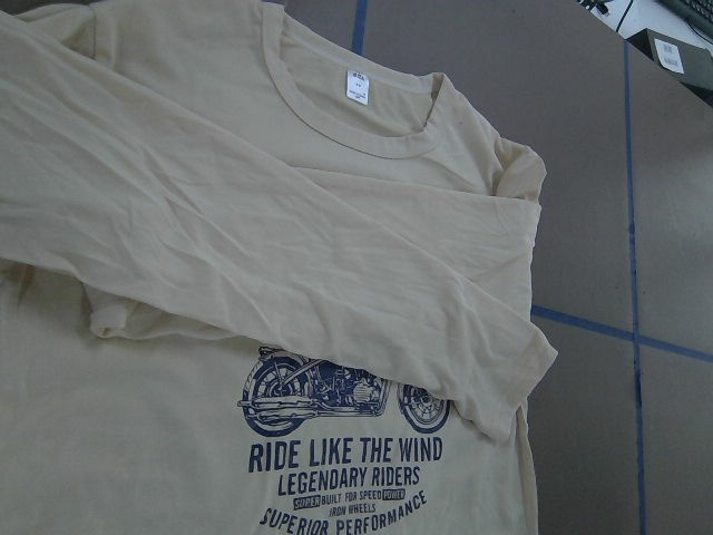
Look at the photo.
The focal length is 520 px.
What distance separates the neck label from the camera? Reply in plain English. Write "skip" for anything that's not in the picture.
The distance between the lens and the neck label is 16.4 inches.

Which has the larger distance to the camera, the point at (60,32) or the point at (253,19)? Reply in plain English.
Of the point at (60,32) and the point at (253,19), the one farther from the camera is the point at (253,19).

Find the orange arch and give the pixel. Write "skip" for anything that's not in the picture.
skip

